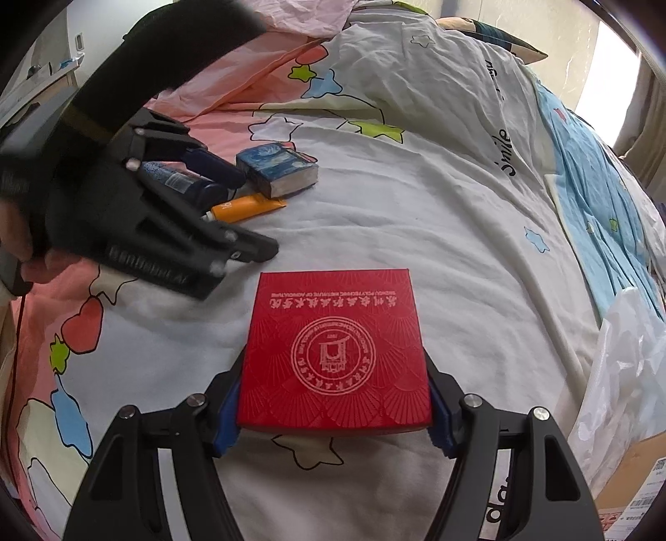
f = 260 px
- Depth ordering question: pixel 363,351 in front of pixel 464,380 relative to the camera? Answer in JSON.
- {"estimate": true}
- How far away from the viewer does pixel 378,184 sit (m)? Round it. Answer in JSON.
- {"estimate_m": 0.20}
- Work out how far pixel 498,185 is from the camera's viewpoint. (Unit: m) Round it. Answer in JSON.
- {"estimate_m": 0.22}
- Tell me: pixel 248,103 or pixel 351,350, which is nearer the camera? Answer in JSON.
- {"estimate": "pixel 351,350"}
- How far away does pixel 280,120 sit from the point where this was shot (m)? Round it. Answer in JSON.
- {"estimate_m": 0.26}
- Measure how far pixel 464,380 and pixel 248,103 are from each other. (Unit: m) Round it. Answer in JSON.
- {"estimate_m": 0.41}
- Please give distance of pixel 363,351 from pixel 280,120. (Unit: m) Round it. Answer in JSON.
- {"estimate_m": 0.29}
